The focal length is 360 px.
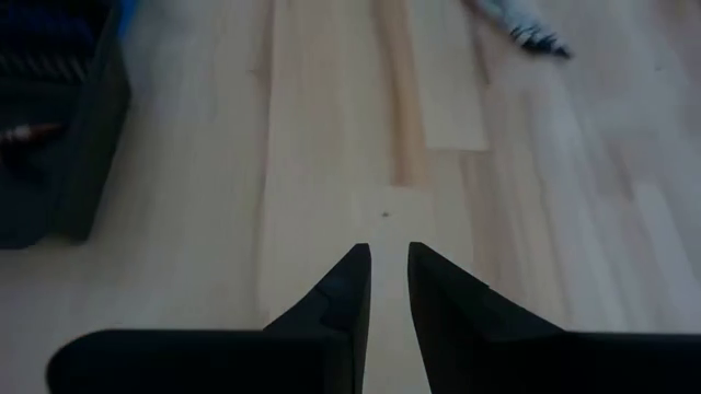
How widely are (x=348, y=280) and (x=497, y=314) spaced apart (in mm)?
31

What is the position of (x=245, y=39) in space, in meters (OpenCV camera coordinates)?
(-0.068, -0.100, 0.223)

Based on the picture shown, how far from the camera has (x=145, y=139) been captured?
0.19 metres

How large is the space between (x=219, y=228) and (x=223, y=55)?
0.11 m

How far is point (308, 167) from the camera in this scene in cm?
19.7

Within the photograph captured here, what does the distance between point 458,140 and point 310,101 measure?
0.307 feet

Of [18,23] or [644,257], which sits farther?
[644,257]

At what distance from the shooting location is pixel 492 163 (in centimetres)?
21.8

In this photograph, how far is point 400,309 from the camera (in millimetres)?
176

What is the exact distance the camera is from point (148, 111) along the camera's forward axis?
195 millimetres

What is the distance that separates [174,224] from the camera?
6.86 inches

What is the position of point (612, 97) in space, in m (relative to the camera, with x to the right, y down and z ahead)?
(0.187, -0.073, 0.255)

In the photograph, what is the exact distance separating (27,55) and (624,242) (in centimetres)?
33.8

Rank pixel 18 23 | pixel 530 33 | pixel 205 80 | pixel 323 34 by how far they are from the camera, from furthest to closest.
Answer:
pixel 530 33, pixel 323 34, pixel 205 80, pixel 18 23

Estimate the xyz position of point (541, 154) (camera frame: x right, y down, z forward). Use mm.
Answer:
(120, -28, 226)

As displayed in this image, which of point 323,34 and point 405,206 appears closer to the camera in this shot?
point 405,206

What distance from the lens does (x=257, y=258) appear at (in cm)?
17.5

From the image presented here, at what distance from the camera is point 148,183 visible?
180 millimetres

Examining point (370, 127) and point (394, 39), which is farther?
point (394, 39)

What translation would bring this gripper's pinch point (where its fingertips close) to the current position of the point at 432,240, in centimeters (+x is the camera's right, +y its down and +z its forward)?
(3.2, 0.4, 8.4)

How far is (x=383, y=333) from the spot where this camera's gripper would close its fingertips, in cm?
7.7

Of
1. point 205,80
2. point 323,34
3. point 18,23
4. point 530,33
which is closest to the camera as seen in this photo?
point 18,23

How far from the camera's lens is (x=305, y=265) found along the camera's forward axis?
177 mm

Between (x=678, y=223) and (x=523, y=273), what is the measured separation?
0.12 meters

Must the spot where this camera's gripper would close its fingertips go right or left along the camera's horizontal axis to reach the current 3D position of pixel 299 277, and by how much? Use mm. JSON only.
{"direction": "left", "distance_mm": 37}

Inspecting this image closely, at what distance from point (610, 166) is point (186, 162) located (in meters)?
0.26

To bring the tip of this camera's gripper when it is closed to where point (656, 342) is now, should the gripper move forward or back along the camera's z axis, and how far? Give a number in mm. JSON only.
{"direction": "back", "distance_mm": 74}
